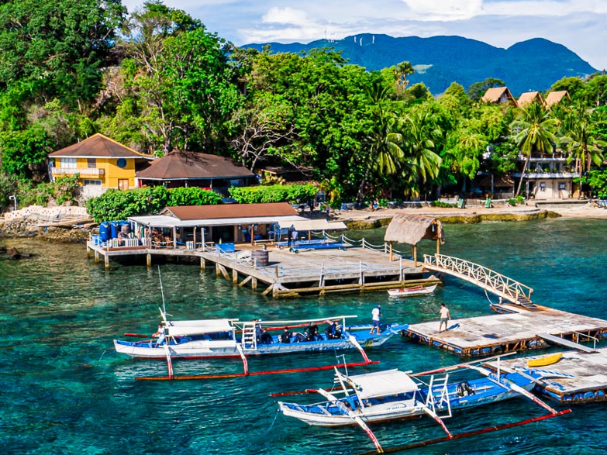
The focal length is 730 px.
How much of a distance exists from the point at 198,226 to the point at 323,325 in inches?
905

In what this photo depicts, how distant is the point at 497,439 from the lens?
1076 inches

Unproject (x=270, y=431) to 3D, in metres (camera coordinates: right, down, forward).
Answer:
(-1.26, 7.94, 28.46)

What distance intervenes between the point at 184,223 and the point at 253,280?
420 inches

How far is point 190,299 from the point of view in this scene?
4944 centimetres

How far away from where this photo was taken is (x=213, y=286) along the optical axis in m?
53.5

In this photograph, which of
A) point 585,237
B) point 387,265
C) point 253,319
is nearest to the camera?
point 253,319

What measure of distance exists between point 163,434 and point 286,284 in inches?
883

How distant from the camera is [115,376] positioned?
1369 inches

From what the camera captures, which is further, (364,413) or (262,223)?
(262,223)

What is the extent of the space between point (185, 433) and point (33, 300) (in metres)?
24.9

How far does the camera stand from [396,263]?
2115 inches

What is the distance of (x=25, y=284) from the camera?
53.6 metres

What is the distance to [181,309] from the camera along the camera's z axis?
46632 mm

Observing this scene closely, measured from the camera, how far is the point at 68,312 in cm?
4596

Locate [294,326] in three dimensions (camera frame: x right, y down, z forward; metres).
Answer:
(-0.52, 5.69, 41.85)

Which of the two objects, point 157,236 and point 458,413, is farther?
point 157,236

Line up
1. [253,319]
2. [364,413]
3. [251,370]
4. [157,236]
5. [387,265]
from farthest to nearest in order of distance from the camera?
[157,236] > [387,265] > [253,319] > [251,370] > [364,413]

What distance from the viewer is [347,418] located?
28.1 meters

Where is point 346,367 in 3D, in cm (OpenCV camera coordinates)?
(197, 648, 3351)

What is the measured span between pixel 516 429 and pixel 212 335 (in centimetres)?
1607

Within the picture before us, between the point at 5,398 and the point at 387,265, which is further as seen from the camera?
the point at 387,265

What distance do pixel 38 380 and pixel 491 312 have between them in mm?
26503
